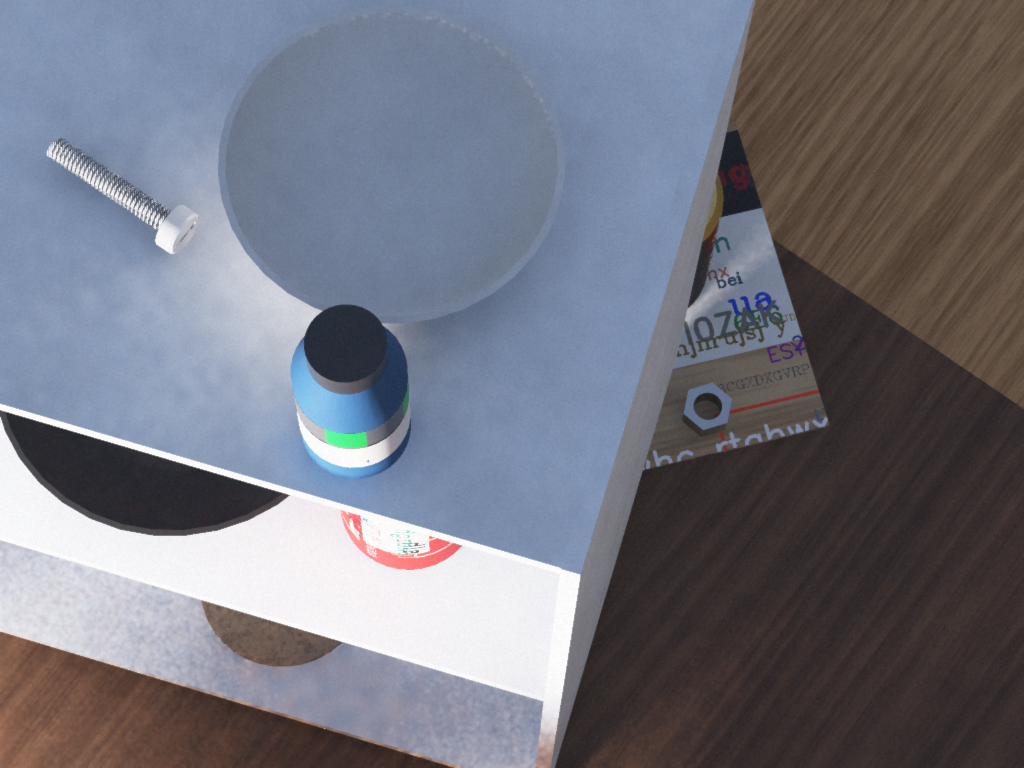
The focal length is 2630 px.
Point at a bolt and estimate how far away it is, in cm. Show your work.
Pixel: (128, 196)
Edge pixels: (51, 145), (190, 238)
Span in pixels = sqrt((190 - 51)**2 + (238 - 145)**2) = 167 px
Actual span ~ 6.9 cm
Depth = focal length * actual span / span in pixels = 2630 * 6.9 / 167 = 108.7 cm
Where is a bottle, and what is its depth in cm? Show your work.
Pixel: (351, 392)
Edge pixels: (295, 399), (408, 383)
Span in pixels = sqrt((408 - 295)**2 + (399 - 383)**2) = 114 px
Actual span ~ 4.2 cm
Depth = focal length * actual span / span in pixels = 2630 * 4.2 / 114 = 96.9 cm
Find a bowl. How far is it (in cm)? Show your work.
Pixel: (391, 163)
Edge pixels: (223, 129), (560, 197)
Span in pixels = sqrt((560 - 223)**2 + (197 - 129)**2) = 344 px
Actual span ~ 13.6 cm
Depth = focal length * actual span / span in pixels = 2630 * 13.6 / 344 = 104.0 cm
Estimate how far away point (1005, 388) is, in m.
2.20
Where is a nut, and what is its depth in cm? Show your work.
Pixel: (711, 396)
Edge pixels: (701, 436), (712, 383)
Span in pixels = sqrt((712 - 701)**2 + (436 - 383)**2) = 54 px
Actual span ~ 3.2 cm
Depth = focal length * actual span / span in pixels = 2630 * 3.2 / 54 = 155.9 cm
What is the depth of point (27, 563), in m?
1.48
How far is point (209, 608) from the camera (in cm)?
147.1
